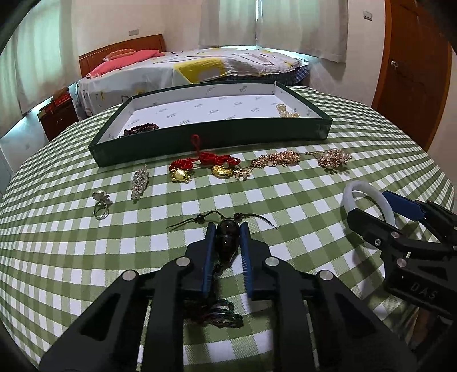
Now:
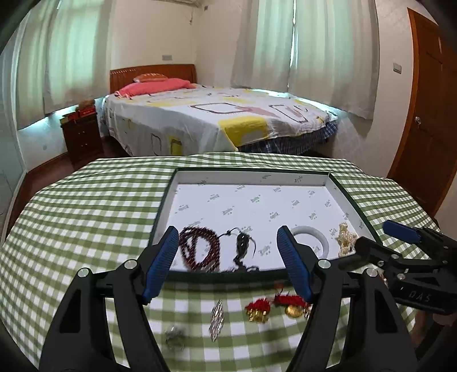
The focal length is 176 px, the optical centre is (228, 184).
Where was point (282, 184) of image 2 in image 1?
[227, 95]
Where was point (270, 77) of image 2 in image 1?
[237, 33]
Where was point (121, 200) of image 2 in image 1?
[88, 133]
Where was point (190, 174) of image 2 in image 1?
[144, 99]
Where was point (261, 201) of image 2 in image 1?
[203, 106]
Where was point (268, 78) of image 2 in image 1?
[235, 34]
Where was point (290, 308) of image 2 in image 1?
[217, 168]
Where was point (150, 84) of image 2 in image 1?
[119, 60]
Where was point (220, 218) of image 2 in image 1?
[163, 120]
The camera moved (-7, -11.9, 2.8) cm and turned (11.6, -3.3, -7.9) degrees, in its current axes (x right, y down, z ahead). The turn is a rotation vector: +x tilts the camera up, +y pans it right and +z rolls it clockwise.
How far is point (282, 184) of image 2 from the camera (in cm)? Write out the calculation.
Same point in image 1: (227, 95)
Lens distortion: too large to triangulate
Depth ≈ 35.6 cm
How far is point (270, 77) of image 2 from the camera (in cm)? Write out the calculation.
Same point in image 1: (237, 33)
Lens distortion: too large to triangulate
Depth ≈ 158.9 cm
